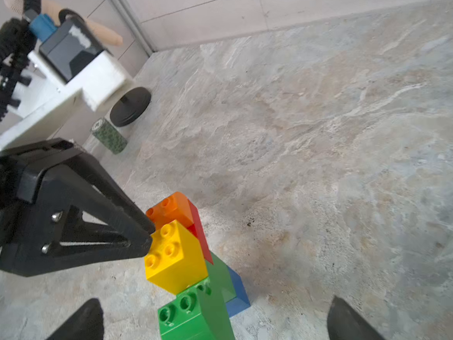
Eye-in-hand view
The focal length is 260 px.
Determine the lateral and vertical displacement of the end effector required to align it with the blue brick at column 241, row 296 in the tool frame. Right by 1.1 inches; down by 5.6 inches
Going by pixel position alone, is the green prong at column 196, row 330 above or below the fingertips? Below
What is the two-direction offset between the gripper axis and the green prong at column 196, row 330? Left by 0.4 inches; down by 2.8 inches
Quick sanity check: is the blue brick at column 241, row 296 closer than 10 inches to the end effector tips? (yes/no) Yes
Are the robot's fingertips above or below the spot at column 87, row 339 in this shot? Above
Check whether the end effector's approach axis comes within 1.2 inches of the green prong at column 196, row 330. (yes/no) No
